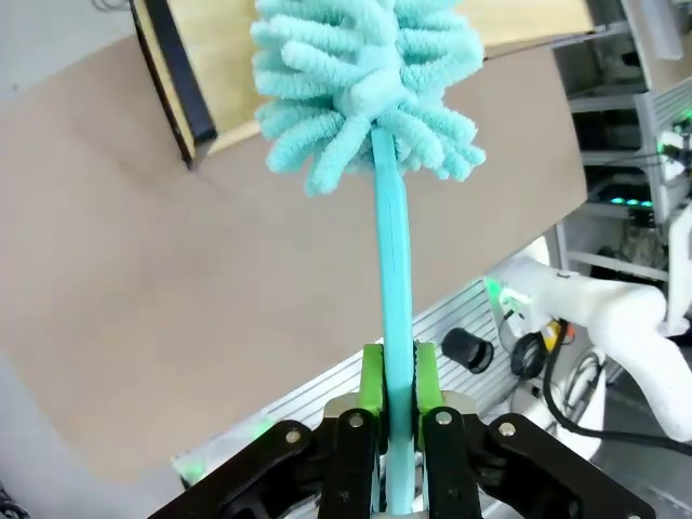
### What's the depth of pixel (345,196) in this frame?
590 millimeters

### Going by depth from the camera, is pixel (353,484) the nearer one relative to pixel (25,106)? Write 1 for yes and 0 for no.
1

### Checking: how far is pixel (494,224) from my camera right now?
722 millimeters

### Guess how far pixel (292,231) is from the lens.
568 millimeters

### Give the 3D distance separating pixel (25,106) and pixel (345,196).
501 millimeters

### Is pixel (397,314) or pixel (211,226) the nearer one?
Pixel (397,314)

